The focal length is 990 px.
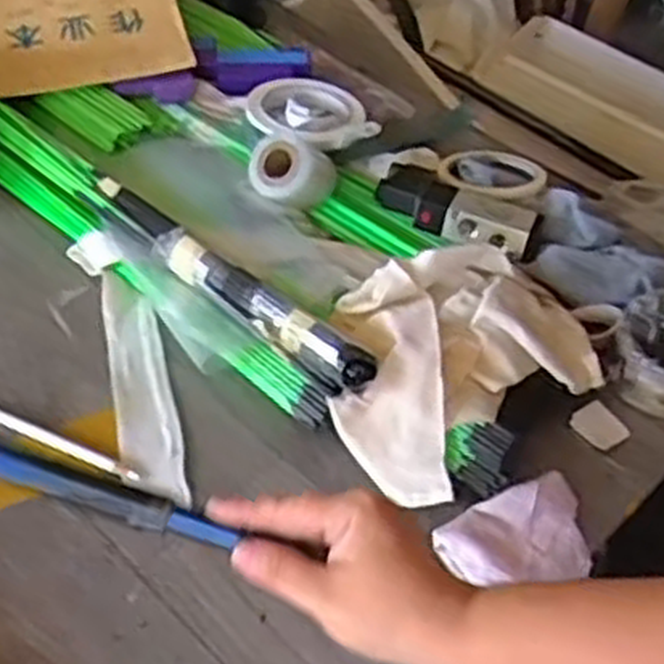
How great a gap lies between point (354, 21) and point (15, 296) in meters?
0.619

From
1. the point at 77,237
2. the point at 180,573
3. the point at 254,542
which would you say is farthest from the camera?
the point at 77,237

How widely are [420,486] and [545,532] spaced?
0.083 m

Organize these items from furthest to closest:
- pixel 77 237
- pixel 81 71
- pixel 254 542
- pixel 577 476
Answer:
pixel 81 71 → pixel 77 237 → pixel 577 476 → pixel 254 542

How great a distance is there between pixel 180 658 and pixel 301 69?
0.557 m

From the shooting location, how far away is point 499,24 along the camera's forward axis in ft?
4.656

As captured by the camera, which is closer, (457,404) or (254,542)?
(254,542)

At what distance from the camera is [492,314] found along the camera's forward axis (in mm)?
661

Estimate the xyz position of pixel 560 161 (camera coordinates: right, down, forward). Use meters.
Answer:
(0.302, -0.225, 1.293)

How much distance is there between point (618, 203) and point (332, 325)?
61.4 centimetres

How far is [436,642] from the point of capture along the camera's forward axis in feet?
1.444

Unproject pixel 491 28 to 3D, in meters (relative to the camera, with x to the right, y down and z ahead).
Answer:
(0.231, -0.442, 1.423)

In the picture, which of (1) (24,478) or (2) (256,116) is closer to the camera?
(1) (24,478)

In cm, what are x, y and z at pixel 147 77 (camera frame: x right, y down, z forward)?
(-16.1, -22.1, 86.2)

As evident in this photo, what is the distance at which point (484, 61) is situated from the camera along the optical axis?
4.320ft

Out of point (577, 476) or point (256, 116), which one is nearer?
point (577, 476)

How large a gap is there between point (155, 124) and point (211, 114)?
0.052m

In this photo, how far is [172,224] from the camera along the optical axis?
0.731m

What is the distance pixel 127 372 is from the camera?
2.287 ft

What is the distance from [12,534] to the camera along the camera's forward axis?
1.988ft

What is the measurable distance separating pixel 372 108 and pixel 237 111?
12.7 centimetres

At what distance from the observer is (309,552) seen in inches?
18.71

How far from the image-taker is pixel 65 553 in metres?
0.601
